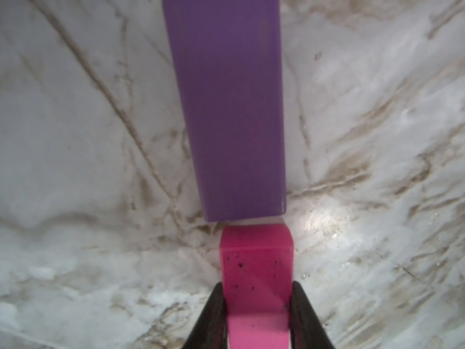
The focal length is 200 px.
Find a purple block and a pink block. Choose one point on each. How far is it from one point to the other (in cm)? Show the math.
Purple block: at (224, 35), depth ~ 5.1 cm
Pink block: at (255, 247), depth ~ 7.5 cm
Offset in the image plane ~ 6.0 cm
Depth offset = 7.5 - 5.1 = 2.4 cm
Distance = sqrt(offset in the image plane**2 + depth offset**2) = sqrt(6.0**2 + 2.4**2) = 6.5 cm
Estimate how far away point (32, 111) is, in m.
0.068
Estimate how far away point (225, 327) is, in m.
0.084
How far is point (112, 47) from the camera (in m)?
0.062
